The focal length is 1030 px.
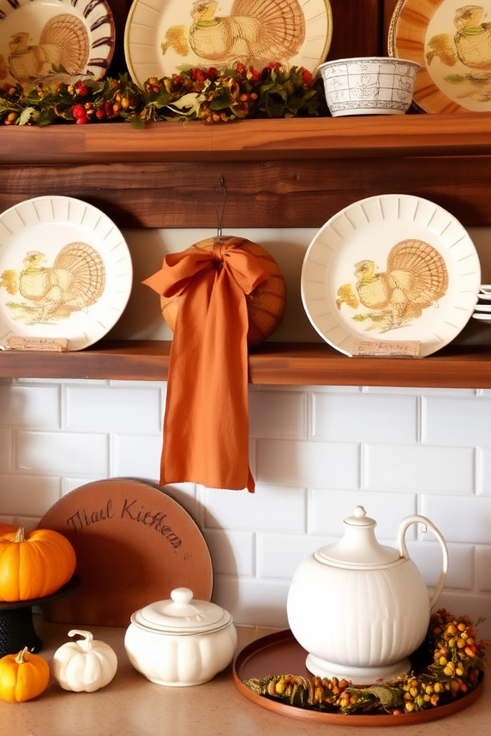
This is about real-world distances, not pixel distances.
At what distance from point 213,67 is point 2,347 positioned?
0.61m

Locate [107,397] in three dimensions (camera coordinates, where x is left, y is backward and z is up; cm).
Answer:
(26, -191, -5)

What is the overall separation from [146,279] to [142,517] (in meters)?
0.44

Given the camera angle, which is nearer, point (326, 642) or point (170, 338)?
point (326, 642)

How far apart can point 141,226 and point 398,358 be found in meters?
0.55

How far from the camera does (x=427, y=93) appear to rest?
5.43 ft

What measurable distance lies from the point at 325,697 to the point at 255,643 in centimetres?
24

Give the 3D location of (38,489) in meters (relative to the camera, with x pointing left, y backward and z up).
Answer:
(0.39, -1.96, -0.23)

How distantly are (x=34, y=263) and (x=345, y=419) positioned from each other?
0.62 meters

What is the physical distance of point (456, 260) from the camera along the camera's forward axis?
1.67 meters

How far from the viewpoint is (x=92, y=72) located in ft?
5.77

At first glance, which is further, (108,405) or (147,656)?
(108,405)

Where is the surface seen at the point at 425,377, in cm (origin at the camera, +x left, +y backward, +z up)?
(-27, -156, -1)

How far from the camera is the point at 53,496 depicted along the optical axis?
6.40ft

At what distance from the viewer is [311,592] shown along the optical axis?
61.7 inches

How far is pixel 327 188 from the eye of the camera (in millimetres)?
1785

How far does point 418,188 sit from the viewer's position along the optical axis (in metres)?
1.76

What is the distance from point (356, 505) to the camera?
174cm

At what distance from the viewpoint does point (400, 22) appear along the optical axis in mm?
1656

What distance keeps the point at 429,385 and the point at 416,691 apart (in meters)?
0.44
